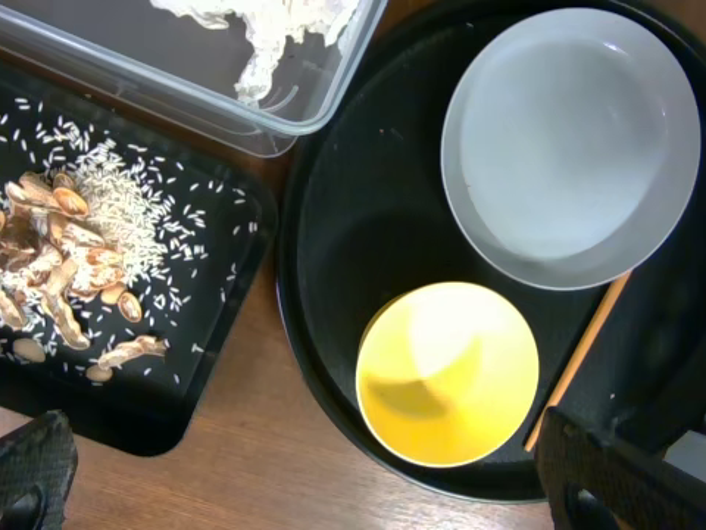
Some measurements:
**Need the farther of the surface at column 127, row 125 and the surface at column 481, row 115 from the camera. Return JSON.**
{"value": "surface at column 481, row 115"}

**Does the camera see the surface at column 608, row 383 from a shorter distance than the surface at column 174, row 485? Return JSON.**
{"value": false}

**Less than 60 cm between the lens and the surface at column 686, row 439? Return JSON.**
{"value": true}

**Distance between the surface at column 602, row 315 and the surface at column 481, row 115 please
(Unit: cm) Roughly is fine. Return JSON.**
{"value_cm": 17}

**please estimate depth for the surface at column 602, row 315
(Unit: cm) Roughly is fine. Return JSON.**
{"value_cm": 37}

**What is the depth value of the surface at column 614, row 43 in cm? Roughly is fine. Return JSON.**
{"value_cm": 35}

